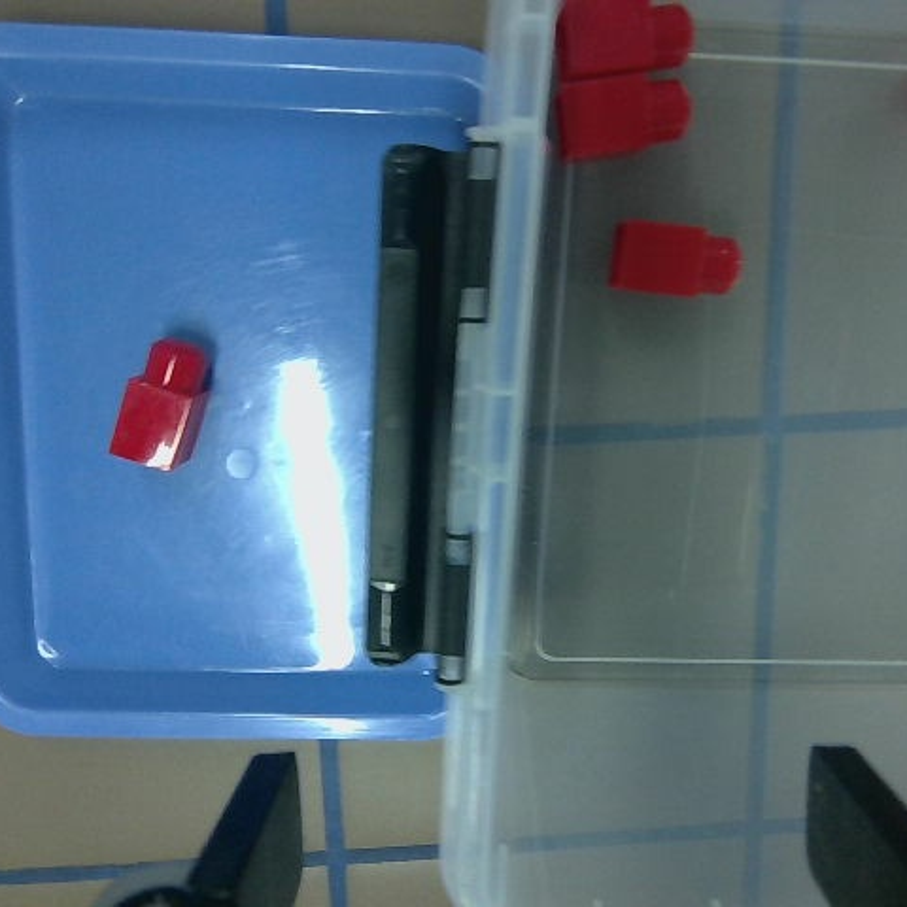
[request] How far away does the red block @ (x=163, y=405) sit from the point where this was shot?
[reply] about 16.0 inches
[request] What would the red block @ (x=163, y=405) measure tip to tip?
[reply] about 2.4 inches
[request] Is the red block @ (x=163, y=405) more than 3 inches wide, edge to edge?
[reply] no
